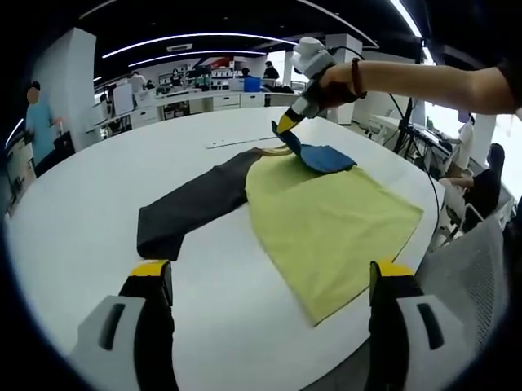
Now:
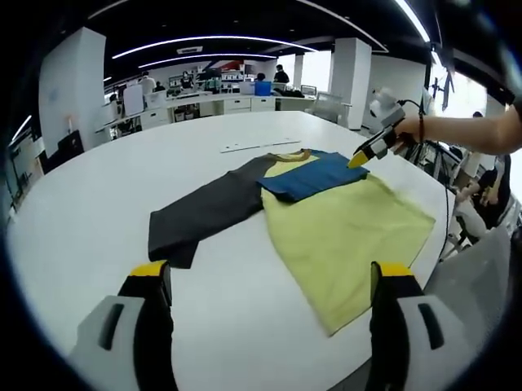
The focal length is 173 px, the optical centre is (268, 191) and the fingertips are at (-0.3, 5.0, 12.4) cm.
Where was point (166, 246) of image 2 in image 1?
[154, 239]
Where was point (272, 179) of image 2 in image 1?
[256, 173]
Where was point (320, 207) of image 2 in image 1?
[302, 198]
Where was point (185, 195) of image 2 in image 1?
[172, 190]
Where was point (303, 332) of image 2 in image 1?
[289, 324]
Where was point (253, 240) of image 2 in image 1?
[236, 232]
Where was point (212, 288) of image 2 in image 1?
[198, 279]
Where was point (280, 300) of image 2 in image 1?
[264, 290]
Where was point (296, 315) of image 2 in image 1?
[281, 306]
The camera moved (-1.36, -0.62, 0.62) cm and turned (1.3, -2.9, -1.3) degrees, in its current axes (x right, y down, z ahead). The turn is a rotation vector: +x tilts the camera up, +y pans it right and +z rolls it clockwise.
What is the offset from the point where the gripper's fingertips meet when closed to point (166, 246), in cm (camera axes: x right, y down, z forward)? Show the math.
In image 1: (154, 239)
Lens distortion: too large to triangulate
Depth by eye ≈ 20.8 cm
Right of the camera ≈ -14.7 cm
Down from the camera ≈ 8.0 cm
From the fingertips = (right, down, depth) - fingertips = (-14.7, 8.0, 20.8) - (-0.3, 5.0, 12.4) = (-14.4, 3.0, 8.4) cm
Between the fingers? no
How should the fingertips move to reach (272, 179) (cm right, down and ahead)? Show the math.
In image 1: (256, 173)
Lens distortion: small
Corrected for the turn = (256, 173) rotated by (-1.3, 2.9, 1.3) degrees = (265, 177)
Shift in x = 265 - 272 = -7 px, too small to triangulate
Depth by eye ≈ 36.4 cm
Right of the camera ≈ 0.7 cm
Down from the camera ≈ -2.4 cm
From the fingertips = (right, down, depth) - fingertips = (0.7, -2.4, 36.4) - (-0.3, 5.0, 12.4) = (1.0, -7.4, 24.0) cm
Between the fingers? no
